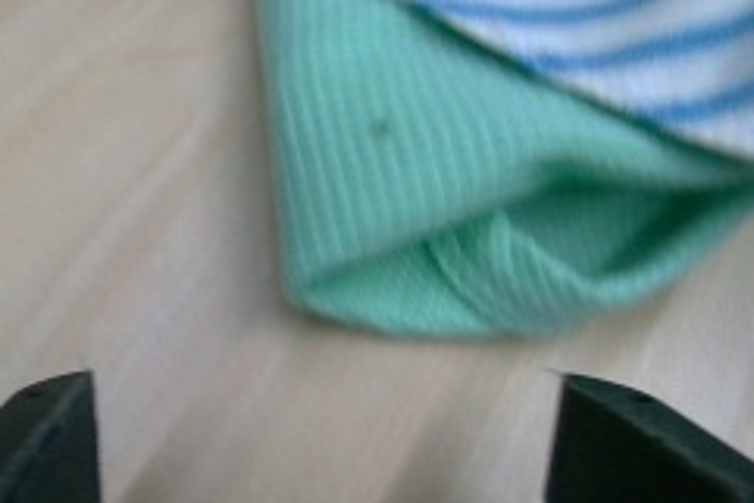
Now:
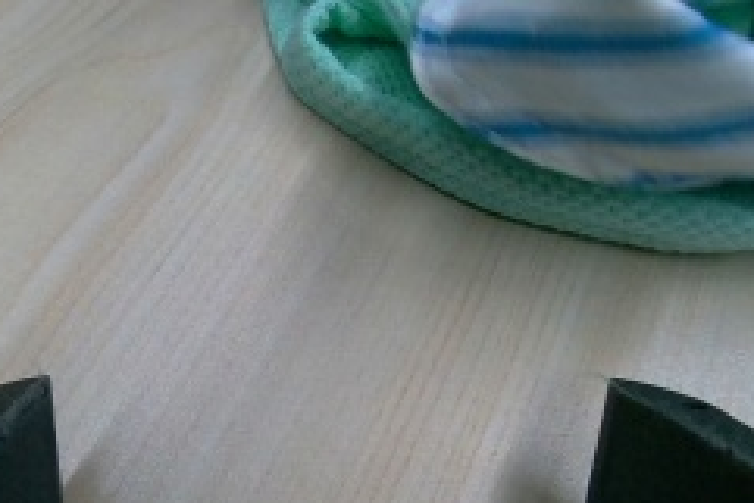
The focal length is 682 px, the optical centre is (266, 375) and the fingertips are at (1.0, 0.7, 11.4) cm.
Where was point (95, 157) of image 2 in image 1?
[122, 162]
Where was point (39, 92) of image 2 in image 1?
[69, 86]
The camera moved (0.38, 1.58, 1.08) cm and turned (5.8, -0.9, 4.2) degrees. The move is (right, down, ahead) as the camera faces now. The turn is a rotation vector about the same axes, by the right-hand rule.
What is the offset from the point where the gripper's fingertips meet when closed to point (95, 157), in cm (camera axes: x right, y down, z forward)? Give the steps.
Same point in image 1: (122, 162)
Lens distortion: small
Corrected for the turn = (122, 162) rotated by (-5.8, 0.9, -4.2) degrees = (124, 246)
Shift in y = 246 - 157 = 89 px
Pixels from centre = 246 - 375 = -129 px
Depth = (focal length * move down - pixels from centre * move ahead) / shift = (682 * 1.58 - (-129) * 1.08) / 89 = (1077.56 - (-139.32)) / 89 = 1216.88 / 89 = 13.7 cm
Right of the camera = (x - centre x) * depth / focal length = (95 - 266) * 13.7 / 682 = -3.4 cm
Down from the camera = (y - centre y) * depth / focal length = (157 - 375) * 13.7 / 682 = -4.4 cm
From the fingertips = (right, down, depth) - fingertips = (-3.4, -4.4, 13.7) - (1.0, 0.7, 11.4) = (-4.4, -5.1, 2.3) cm
Would the fingertips close on that exact spot? no
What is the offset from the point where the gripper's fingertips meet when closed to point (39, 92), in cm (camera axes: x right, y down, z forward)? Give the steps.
Same point in image 1: (69, 86)
Lens distortion: small
Corrected for the turn = (69, 86) rotated by (-5.8, 0.9, -4.2) degrees = (70, 179)
Shift in y = 179 - 92 = 87 px
Pixels from centre = 179 - 375 = -196 px
Depth = (focal length * move down - pixels from centre * move ahead) / shift = (682 * 1.58 - (-196) * 1.08) / 87 = (1077.56 - (-211.68)) / 87 = 1289.24 / 87 = 14.8 cm
Right of the camera = (x - centre x) * depth / focal length = (39 - 266) * 14.8 / 682 = -4.9 cm
Down from the camera = (y - centre y) * depth / focal length = (92 - 375) * 14.8 / 682 = -6.1 cm
From the fingertips = (right, down, depth) - fingertips = (-4.9, -6.1, 14.8) - (1.0, 0.7, 11.4) = (-5.9, -6.8, 3.4) cm
Would the fingertips close on that exact spot? no
